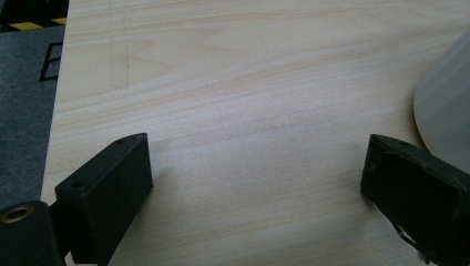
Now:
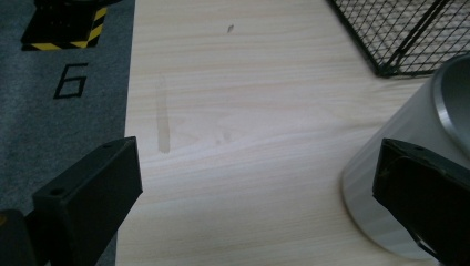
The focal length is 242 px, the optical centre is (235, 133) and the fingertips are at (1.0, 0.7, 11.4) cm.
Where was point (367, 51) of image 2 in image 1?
out of view
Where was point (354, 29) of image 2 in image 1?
out of view
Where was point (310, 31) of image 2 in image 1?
out of view
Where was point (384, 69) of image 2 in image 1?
out of view
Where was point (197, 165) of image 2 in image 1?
[173, 103]
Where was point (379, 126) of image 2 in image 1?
[455, 32]
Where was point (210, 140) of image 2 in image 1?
[191, 67]
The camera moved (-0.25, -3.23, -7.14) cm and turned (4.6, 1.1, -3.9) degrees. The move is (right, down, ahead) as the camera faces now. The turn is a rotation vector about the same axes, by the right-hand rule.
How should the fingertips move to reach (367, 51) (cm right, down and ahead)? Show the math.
In image 1: out of view, so can't triangulate
Depth ≈ 25.9 cm
Right of the camera ≈ 14.3 cm
Down from the camera ≈ -8.9 cm
Offset = (right, down, depth) − fingertips = (14.3, -8.9, 25.9) − (1.0, 0.7, 11.4) = (13.3, -9.6, 14.5) cm
Between the fingers? no
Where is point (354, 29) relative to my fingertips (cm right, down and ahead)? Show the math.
In image 1: out of view, so can't triangulate
Depth ≈ 27.9 cm
Right of the camera ≈ 13.9 cm
Down from the camera ≈ -12.1 cm
Offset = (right, down, depth) − fingertips = (13.9, -12.1, 27.9) − (1.0, 0.7, 11.4) = (12.9, -12.8, 16.5) cm
Between the fingers? no
